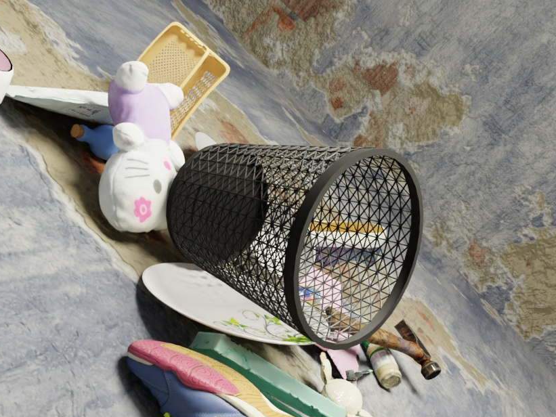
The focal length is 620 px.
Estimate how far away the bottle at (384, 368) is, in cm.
105.6
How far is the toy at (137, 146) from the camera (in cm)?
78.1
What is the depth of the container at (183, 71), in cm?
104.9
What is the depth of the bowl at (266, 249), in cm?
98.2
